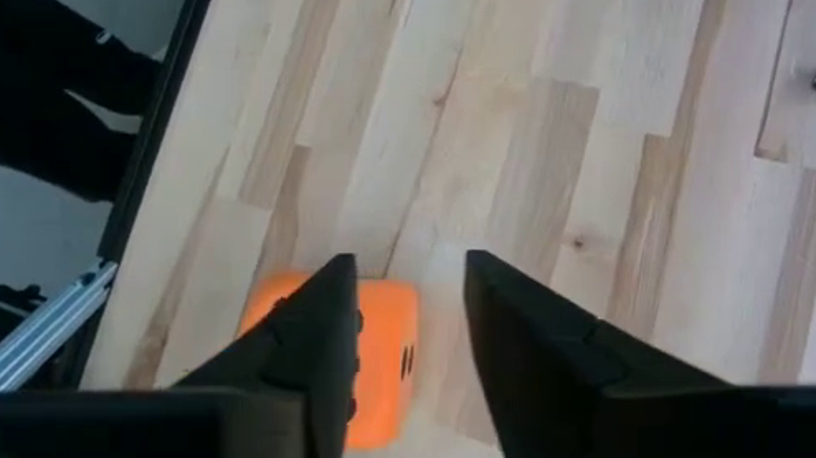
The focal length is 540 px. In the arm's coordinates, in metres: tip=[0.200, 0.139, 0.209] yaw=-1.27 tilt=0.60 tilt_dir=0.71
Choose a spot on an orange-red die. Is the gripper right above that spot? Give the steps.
Orange-red die: at (377, 367)
Where the gripper would land: (487, 288)
Gap right in the picture ≈ -0.046 m
Gap up in the picture ≈ -0.036 m
Picture right, in the arm's axes = (cos(yaw), sin(yaw)) = (cos(-1.27), sin(-1.27)) = (0.296, -0.955)
Picture up, in the arm's axes = (-sin(yaw), cos(yaw)) = (0.955, 0.296)
Move = gap right × picture right + gap up × picture up = -0.046 × (0.296, -0.955) + (-0.036) × (0.955, 0.296) = (-0.048, 0.033) m
New position = tip + move = (0.200, 0.139) + (-0.048, 0.033) = (0.152, 0.172) m
Length of the move = √((-0.048)² + 0.033²) = 0.058 m
Lined up (within 0.02 m)? 0.058 ≥ 0.02, so no
